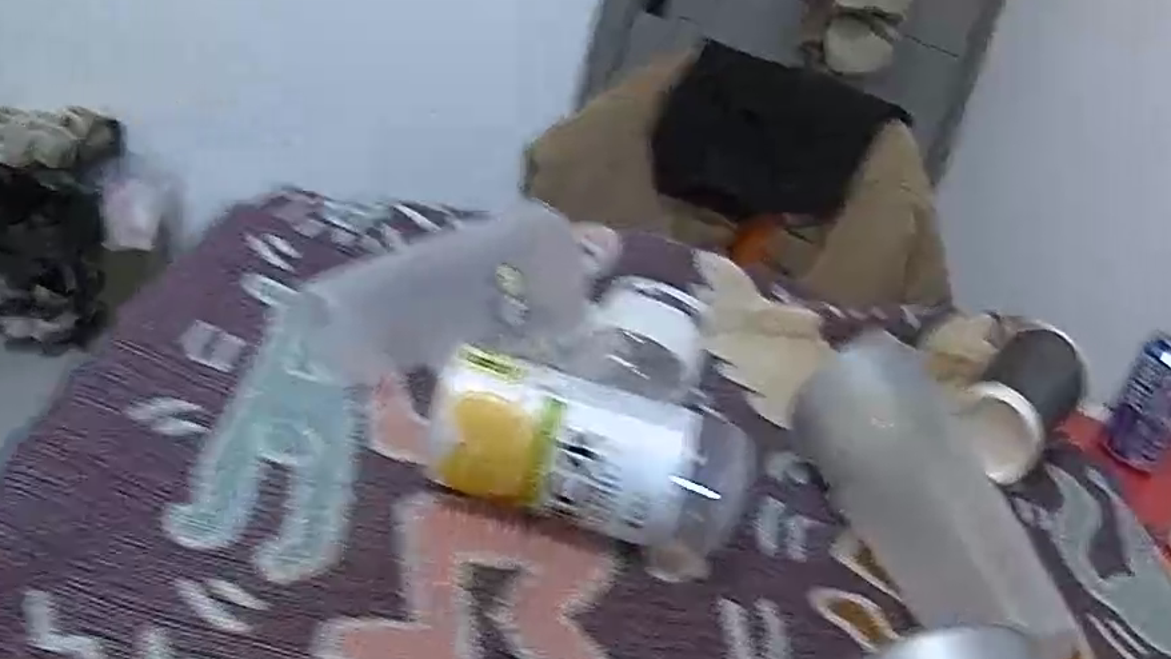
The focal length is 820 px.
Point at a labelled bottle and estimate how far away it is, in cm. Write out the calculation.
Location: (538, 439)
Opposite edges: (430, 411), (744, 496)
Apparent size = sqrt((744 - 430)**2 + (496 - 411)**2) = 325 px
Actual size ~ 13.6 cm
Depth = focal length * actual size / apparent size = 820 * 13.6 / 325 = 34.3 cm
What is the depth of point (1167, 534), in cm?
52.9
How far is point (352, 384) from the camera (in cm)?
41.3
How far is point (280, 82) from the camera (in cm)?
156.2
